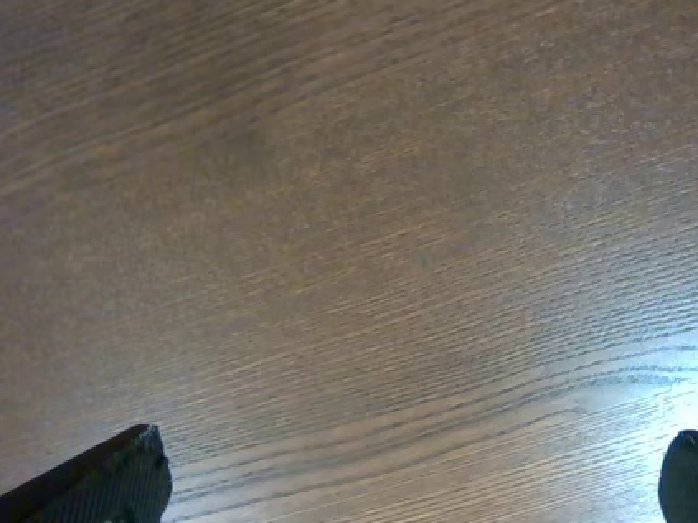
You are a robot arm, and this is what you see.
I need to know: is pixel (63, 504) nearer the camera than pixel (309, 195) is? Yep.
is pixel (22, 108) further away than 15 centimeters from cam Yep.
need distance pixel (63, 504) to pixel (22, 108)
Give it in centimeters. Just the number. 23.5
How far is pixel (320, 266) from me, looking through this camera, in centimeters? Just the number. 24.3
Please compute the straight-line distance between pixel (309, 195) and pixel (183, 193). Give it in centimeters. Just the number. 5.7
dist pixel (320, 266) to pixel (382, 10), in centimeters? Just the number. 11.2
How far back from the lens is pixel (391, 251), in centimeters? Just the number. 23.7
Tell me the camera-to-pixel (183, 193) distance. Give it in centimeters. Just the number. 24.9
